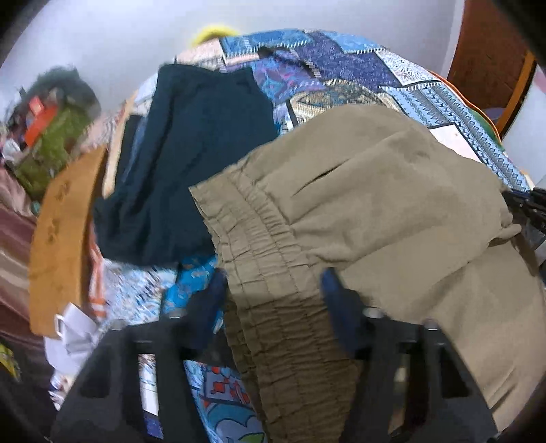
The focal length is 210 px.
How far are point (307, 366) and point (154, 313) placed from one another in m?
0.201

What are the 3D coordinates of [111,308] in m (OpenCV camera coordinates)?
(-0.269, 0.148, 0.245)

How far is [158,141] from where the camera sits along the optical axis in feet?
0.765

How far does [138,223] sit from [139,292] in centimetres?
9.2

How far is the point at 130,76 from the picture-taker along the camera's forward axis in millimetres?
688

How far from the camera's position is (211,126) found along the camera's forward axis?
10.36 inches

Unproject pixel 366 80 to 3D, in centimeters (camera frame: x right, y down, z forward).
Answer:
(20.4, -30.7, 35.5)

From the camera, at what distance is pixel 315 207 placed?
0.139 metres

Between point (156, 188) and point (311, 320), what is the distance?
0.223 meters

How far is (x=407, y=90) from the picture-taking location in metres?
0.324

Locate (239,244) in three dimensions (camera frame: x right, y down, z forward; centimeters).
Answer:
(-2.3, 1.7, 13.6)

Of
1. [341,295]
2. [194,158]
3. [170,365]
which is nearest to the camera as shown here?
[170,365]

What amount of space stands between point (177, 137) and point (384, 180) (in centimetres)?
25.2

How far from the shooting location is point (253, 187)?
0.555 feet

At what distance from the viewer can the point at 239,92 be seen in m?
0.286

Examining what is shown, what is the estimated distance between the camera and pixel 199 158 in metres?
0.250

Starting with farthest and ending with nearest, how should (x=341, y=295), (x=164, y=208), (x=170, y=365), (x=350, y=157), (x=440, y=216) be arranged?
(x=164, y=208)
(x=350, y=157)
(x=440, y=216)
(x=341, y=295)
(x=170, y=365)

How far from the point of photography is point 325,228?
129mm

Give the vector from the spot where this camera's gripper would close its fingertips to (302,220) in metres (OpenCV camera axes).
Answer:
(0.019, -0.034, 0.006)

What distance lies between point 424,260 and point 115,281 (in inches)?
14.78

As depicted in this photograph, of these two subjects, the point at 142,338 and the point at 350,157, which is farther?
the point at 350,157

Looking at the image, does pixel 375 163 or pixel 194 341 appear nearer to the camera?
pixel 194 341

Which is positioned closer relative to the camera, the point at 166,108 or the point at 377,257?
the point at 377,257

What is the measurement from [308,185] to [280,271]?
0.066 m

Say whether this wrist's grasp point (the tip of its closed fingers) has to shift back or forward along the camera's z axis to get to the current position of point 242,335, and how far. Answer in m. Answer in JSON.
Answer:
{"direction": "back", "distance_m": 0.028}

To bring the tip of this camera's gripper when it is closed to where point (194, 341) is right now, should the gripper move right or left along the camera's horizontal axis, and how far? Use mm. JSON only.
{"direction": "left", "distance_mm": 30}

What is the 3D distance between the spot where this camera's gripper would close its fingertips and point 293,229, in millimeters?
32
